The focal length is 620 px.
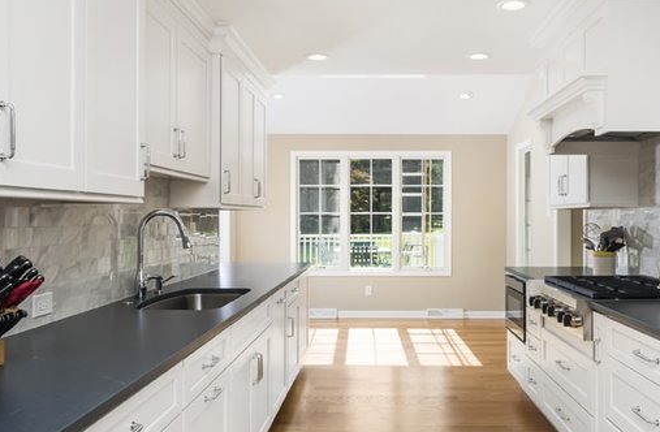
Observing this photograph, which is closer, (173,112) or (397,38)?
(173,112)

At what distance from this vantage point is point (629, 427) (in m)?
2.19

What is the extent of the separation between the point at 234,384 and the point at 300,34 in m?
2.26

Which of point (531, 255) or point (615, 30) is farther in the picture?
point (531, 255)

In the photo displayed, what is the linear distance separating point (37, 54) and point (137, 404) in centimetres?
94

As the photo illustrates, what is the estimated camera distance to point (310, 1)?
3.34m

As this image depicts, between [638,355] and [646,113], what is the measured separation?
48.9 inches

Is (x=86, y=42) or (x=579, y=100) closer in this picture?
(x=86, y=42)

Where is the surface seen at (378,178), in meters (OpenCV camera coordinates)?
(0.66, -0.47, 8.20)

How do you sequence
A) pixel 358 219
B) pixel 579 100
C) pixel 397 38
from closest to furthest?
1. pixel 579 100
2. pixel 397 38
3. pixel 358 219

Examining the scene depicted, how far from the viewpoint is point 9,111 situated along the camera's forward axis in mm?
1577

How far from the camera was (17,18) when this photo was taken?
5.39 feet

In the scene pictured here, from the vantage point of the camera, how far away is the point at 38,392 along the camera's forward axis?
1.43 meters

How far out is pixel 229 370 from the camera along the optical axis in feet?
8.01

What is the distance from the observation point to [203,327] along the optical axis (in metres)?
2.17

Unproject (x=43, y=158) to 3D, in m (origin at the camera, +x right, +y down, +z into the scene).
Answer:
(-0.75, -0.15, 1.75)

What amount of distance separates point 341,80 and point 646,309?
5.29 metres

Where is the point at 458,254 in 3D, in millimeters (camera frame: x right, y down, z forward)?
(1694, 509, 7967)

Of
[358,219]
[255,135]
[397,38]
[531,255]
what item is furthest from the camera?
[358,219]

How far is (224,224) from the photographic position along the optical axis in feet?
26.5

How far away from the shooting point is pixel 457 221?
26.3 feet

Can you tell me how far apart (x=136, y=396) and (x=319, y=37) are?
9.49 ft

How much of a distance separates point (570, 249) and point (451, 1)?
3.58m
